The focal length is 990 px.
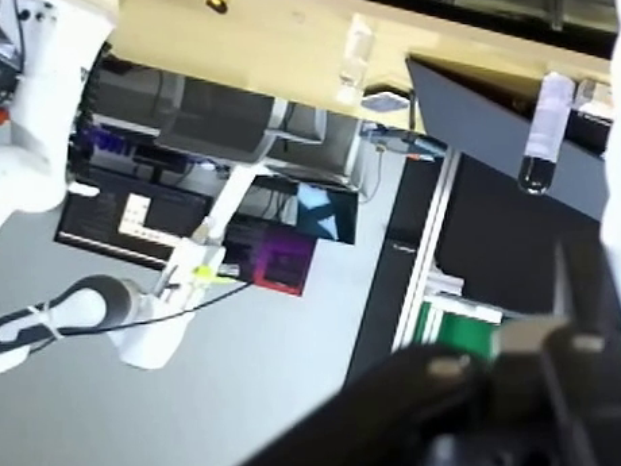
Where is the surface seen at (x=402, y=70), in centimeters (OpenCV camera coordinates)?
(16.1, -28.3, 171.8)

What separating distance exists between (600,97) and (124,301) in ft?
2.764

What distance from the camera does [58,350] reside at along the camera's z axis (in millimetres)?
4368

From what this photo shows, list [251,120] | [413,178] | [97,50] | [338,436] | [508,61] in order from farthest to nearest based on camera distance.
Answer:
[413,178]
[251,120]
[97,50]
[508,61]
[338,436]

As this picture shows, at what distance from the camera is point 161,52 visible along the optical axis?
2.089 m

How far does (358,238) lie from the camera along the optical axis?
422.0 cm

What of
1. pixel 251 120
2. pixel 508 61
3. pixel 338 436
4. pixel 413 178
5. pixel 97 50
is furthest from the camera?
pixel 413 178

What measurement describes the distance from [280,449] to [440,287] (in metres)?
2.545

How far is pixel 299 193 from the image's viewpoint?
4227 mm

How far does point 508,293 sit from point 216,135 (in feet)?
5.085

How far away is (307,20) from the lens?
1.614 m

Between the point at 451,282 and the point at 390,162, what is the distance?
1.683 metres

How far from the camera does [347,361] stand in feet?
13.626

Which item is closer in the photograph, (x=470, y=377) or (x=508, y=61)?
(x=470, y=377)

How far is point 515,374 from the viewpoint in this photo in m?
0.127

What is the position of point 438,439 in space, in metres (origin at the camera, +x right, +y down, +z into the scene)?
(0.014, 0.023, 0.112)

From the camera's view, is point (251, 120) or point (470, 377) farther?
point (251, 120)

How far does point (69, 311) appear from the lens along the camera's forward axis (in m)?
1.726

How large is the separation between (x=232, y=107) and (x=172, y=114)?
0.793ft

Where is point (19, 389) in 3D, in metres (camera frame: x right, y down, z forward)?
(-1.162, 0.637, 4.378)

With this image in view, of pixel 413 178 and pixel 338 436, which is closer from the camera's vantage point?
pixel 338 436

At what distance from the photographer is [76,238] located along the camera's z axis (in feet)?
13.878

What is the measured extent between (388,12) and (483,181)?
1143 mm
